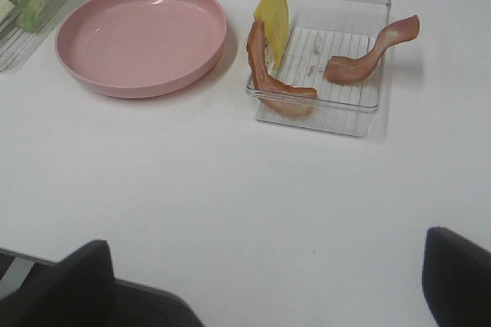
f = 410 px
sideways offset of the cheese seen at <272, 10> from fingertips	right by 0.8 inches
wrist cam up-down from the tool axis to the cheese seen at <272, 10>	up by 2.4 inches
the cheese seen at <272, 10> depth along approach from the gripper tips	14.9 inches
